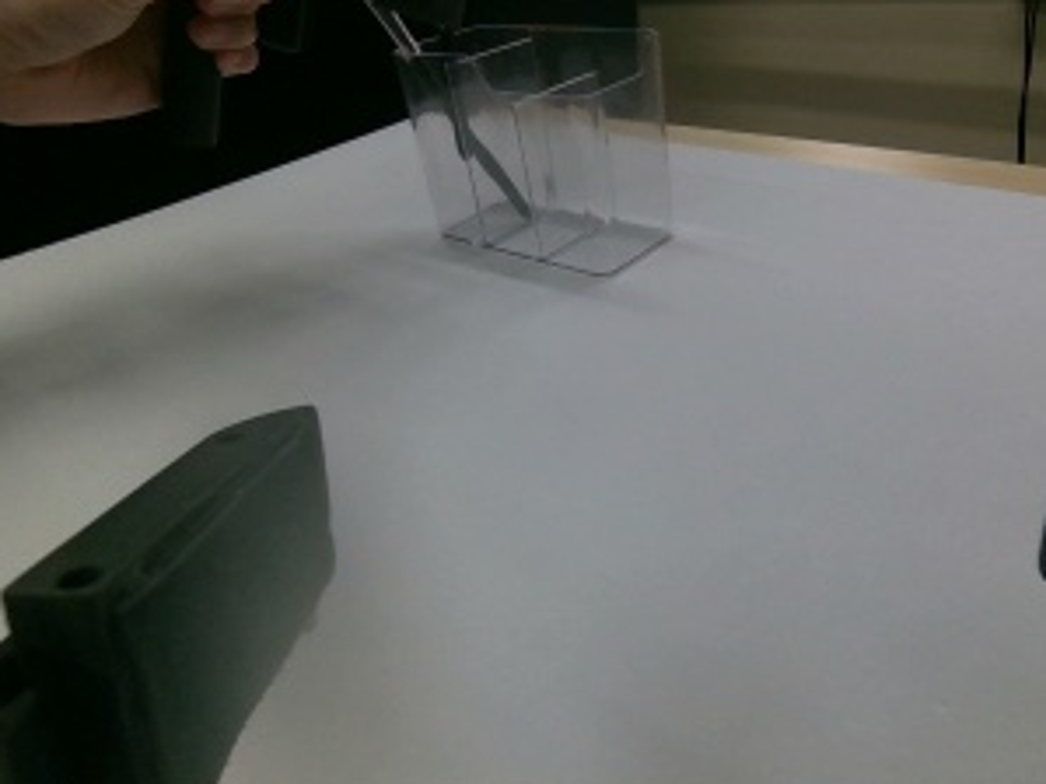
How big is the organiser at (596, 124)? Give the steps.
True span ≈ 12.1 cm
Opposite edges: (533, 26), (533, 260)
Apparent span = 260 - 26 = 234 px
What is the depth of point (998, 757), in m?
0.15
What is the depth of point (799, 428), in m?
0.25
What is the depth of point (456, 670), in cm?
18.9
